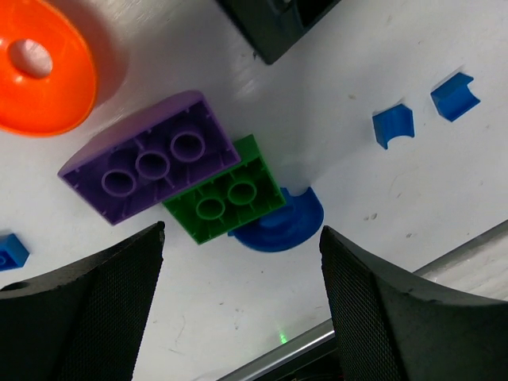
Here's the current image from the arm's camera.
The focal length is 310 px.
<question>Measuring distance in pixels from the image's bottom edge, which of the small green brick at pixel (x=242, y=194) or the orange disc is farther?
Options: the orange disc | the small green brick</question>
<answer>the orange disc</answer>
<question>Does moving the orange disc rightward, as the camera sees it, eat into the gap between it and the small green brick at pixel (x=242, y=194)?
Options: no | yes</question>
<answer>yes</answer>
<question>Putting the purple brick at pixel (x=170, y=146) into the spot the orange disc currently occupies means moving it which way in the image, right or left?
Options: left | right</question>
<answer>left</answer>
